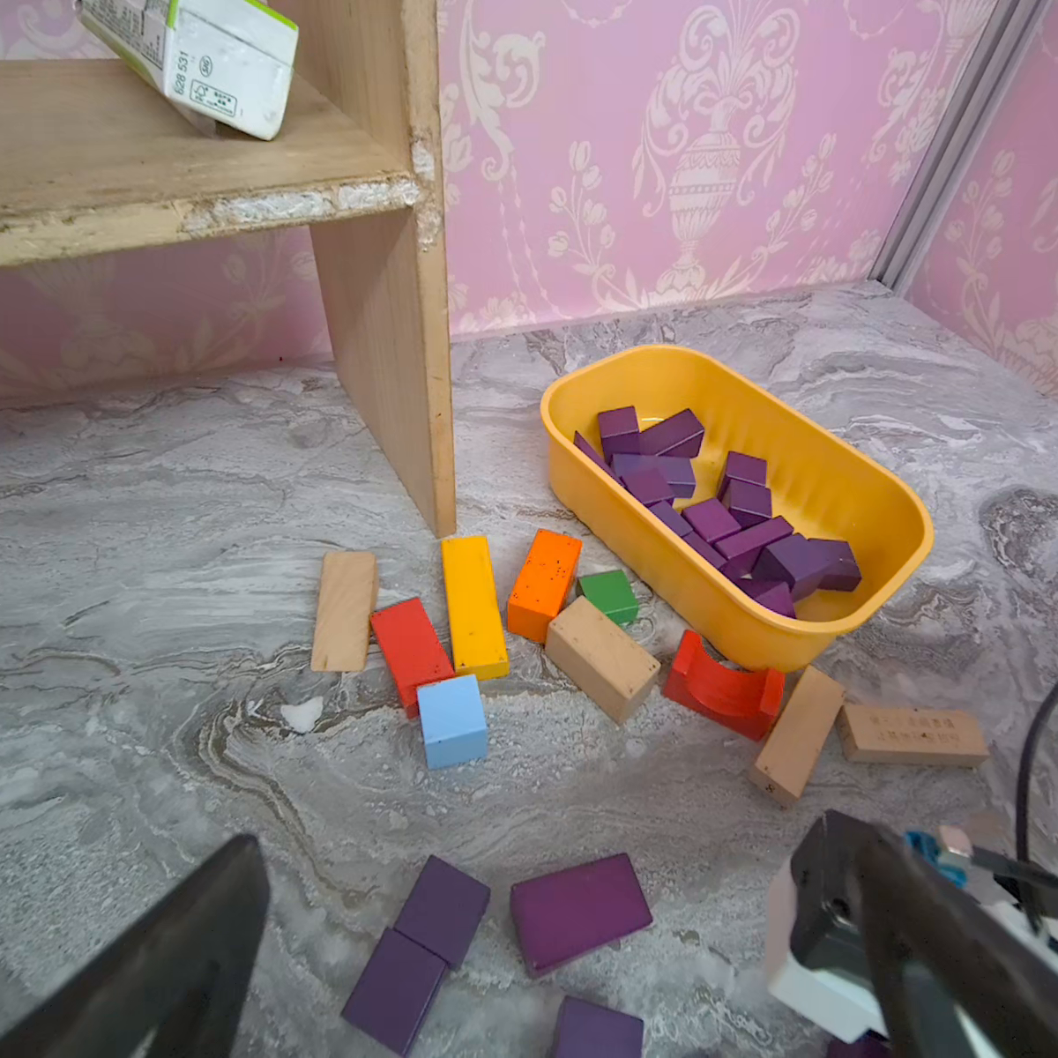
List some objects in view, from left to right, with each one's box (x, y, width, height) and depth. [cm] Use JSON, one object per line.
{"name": "natural wooden block", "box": [310, 552, 67, 120], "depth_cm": 34.4}
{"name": "purple block", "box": [342, 929, 105, 129], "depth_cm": 22.8}
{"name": "purple block", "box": [394, 856, 97, 111], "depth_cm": 24.9}
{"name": "light blue block", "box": [418, 674, 70, 95], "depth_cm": 28.7}
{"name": "yellow block", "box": [441, 537, 69, 144], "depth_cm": 34.0}
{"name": "orange block", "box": [507, 530, 76, 114], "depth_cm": 34.8}
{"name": "purple block", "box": [510, 853, 142, 123], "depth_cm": 24.6}
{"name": "yellow plastic bin", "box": [540, 346, 394, 325], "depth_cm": 42.3}
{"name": "natural wooden block", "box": [545, 596, 115, 128], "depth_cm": 32.0}
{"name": "green block", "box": [578, 570, 60, 56], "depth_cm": 36.9}
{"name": "purple block", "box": [598, 406, 42, 53], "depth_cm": 44.5}
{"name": "purple block", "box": [638, 409, 66, 49], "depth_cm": 46.7}
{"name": "purple block", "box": [682, 498, 59, 45], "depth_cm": 39.5}
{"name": "purple block", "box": [715, 518, 78, 61], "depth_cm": 37.8}
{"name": "purple block", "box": [718, 480, 54, 48], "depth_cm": 40.8}
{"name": "natural wooden block", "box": [750, 666, 96, 142], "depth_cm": 30.7}
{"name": "purple block", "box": [810, 540, 52, 52], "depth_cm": 39.2}
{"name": "natural wooden block", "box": [838, 698, 151, 69], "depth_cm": 32.2}

